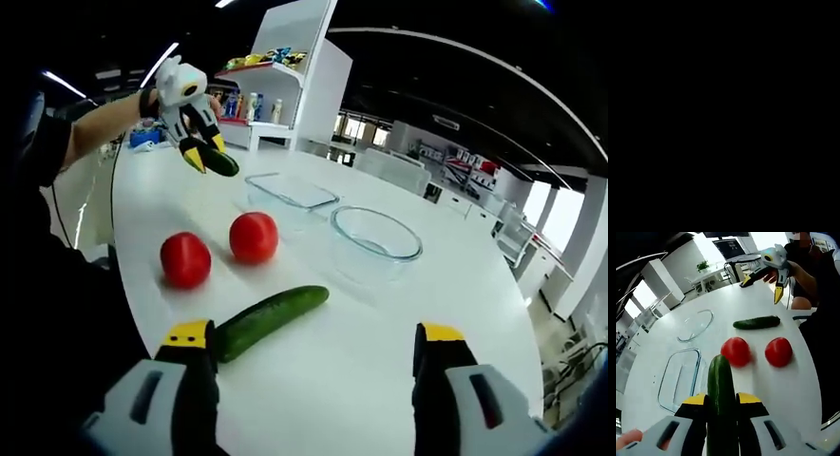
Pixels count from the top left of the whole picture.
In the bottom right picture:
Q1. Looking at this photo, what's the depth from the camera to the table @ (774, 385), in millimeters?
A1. Estimated at 195 millimeters.

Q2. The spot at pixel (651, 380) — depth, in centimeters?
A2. Somewhere near 36 centimeters.

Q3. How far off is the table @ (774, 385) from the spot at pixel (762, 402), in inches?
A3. They're about 2 inches apart.

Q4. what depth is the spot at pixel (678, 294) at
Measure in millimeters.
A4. The depth is 3371 millimeters.

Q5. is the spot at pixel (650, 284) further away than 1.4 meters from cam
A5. yes

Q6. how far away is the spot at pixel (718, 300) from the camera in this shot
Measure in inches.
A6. I'd say 21 inches.

